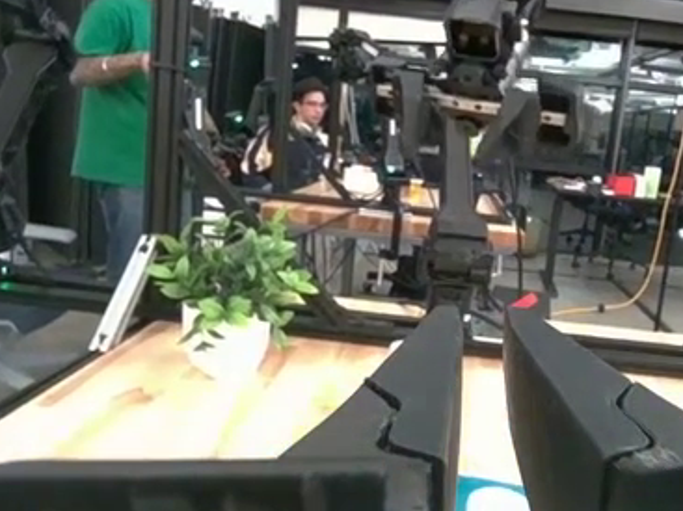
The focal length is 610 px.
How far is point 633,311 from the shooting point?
3266 mm

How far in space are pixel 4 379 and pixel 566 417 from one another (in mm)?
2440

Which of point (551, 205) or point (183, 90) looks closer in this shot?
point (183, 90)

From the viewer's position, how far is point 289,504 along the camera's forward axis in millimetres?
35

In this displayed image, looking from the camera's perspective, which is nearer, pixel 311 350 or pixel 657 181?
pixel 311 350

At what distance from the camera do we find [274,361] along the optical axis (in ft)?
2.250

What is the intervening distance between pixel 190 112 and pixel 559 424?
737 millimetres

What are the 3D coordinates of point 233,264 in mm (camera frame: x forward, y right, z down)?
(625, -104, 9)

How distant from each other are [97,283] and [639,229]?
386.2 centimetres

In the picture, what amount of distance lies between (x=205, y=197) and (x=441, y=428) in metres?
0.736

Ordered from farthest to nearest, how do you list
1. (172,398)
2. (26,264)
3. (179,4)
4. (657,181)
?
(657,181)
(26,264)
(179,4)
(172,398)

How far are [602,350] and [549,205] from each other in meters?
3.494

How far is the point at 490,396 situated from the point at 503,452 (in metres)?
0.110

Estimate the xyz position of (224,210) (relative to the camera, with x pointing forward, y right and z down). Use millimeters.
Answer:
(766, -138, -55)

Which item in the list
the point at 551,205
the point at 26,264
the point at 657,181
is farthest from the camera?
the point at 551,205

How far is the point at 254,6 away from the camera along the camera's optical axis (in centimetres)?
382.2

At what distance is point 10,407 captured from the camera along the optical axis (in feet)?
1.839

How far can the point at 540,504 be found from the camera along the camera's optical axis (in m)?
0.084

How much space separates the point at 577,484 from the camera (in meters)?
0.069

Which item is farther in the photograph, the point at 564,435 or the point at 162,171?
the point at 162,171

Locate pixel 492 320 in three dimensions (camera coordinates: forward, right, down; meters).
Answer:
(0.746, 0.190, 0.082)

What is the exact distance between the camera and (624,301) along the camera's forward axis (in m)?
3.435

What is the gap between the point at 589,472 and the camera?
6.4 centimetres
